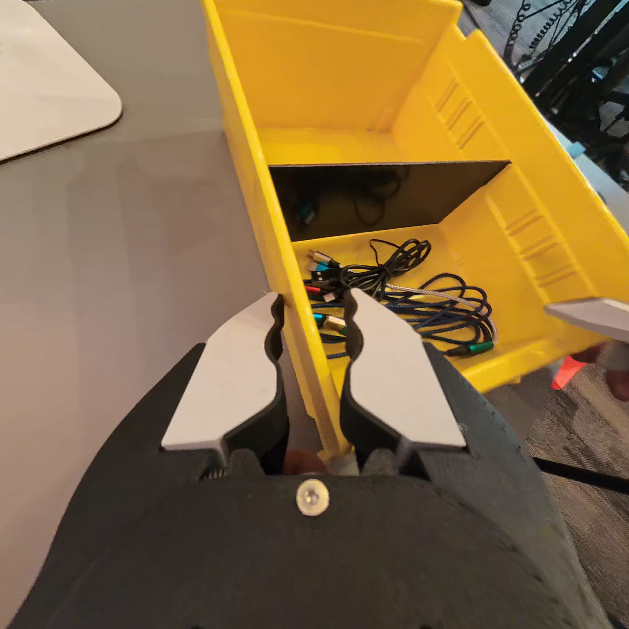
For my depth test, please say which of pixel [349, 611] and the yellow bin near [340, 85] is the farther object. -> the yellow bin near [340, 85]
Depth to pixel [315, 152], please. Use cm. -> 25.5 cm
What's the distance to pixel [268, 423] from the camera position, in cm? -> 7.1 cm
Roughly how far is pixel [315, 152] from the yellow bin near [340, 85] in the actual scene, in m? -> 0.056 m
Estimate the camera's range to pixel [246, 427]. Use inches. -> 2.6 in
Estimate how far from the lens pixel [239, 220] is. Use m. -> 0.217 m
